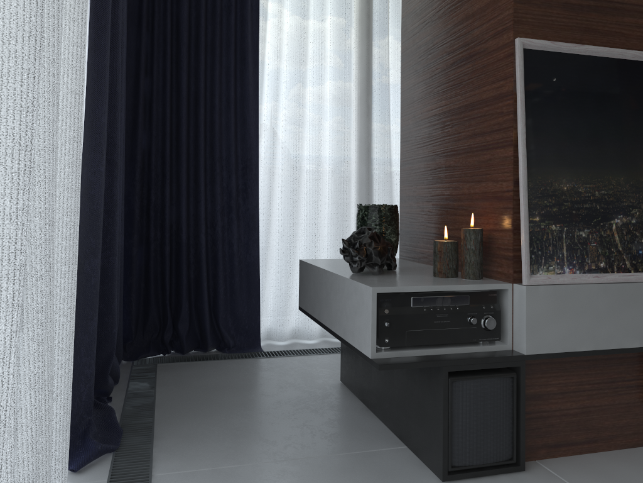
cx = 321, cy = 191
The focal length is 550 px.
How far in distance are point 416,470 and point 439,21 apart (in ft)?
4.89

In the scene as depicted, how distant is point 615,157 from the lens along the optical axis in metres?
1.66

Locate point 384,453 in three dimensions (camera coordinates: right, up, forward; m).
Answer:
(0.18, -0.76, 1.61)

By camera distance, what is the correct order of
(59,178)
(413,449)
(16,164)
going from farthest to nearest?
(413,449) → (59,178) → (16,164)

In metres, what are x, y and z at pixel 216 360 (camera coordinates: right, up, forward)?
(-0.49, -0.78, 2.57)

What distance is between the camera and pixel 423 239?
6.97 ft

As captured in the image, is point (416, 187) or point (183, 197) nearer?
point (416, 187)

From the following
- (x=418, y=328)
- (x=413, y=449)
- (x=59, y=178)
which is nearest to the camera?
(x=59, y=178)

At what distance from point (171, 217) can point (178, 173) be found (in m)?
0.22

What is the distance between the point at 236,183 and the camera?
2787 mm

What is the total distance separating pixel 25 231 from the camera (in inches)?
30.7

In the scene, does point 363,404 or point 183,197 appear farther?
point 183,197

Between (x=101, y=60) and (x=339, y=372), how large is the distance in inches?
62.0

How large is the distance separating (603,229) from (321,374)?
4.28 feet

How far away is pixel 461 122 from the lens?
1871 millimetres

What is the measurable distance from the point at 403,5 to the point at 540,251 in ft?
4.17

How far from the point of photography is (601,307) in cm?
159

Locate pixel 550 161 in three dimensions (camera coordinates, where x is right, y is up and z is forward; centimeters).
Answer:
(66, 9, 160)

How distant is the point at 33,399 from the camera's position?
96cm

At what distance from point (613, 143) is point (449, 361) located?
824 mm

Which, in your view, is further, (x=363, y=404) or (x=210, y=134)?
(x=210, y=134)

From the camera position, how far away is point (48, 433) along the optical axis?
1095 mm

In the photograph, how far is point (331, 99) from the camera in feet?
10.1
